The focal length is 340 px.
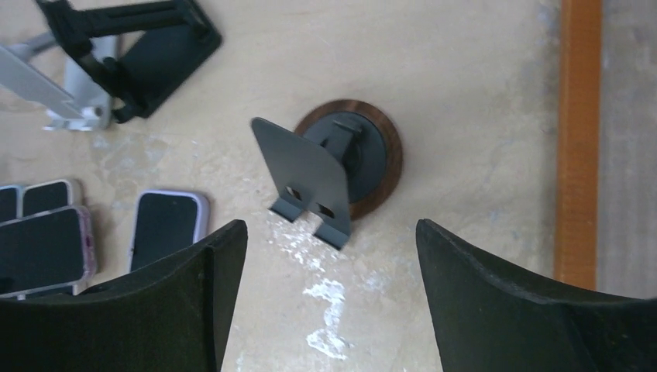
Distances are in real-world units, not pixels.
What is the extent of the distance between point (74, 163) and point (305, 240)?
0.908ft

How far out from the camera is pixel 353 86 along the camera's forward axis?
0.879ft

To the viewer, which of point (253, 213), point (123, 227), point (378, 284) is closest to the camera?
point (378, 284)

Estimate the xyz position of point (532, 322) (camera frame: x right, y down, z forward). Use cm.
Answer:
(3.7, 2.4, 6.2)

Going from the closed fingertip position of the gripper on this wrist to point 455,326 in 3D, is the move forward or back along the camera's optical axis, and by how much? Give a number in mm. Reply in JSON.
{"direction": "back", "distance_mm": 48}

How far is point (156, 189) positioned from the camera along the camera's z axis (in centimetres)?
31.9

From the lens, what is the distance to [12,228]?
341mm

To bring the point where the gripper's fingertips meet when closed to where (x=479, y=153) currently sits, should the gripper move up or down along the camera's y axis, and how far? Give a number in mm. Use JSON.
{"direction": "up", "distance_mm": 42}

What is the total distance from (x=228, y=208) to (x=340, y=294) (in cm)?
12.2

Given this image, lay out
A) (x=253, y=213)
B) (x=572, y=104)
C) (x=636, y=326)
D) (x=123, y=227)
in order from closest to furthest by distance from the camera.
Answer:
(x=636, y=326) → (x=572, y=104) → (x=253, y=213) → (x=123, y=227)

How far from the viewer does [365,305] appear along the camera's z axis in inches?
9.91

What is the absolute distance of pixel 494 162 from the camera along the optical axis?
0.763 feet

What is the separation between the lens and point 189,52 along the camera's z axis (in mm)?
312

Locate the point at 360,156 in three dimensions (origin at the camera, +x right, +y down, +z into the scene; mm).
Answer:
(19, -25, 247)

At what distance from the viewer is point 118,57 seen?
34.5cm

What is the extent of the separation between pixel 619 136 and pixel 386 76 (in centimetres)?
15.7

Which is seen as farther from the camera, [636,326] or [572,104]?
[572,104]

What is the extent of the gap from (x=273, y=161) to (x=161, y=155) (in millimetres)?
158

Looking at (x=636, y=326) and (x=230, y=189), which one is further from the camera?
(x=230, y=189)

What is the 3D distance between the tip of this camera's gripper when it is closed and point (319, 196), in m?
0.077

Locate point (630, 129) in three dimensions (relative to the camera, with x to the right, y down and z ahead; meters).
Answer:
(0.182, -0.039, 0.205)

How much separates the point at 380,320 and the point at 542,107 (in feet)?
0.614

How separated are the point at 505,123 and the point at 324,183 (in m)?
0.134

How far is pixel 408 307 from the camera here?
0.242 metres

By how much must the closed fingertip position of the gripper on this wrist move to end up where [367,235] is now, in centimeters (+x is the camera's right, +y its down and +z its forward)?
(2.6, 1.8, 10.5)

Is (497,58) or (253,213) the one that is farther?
(253,213)

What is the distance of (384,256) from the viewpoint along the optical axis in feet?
0.821
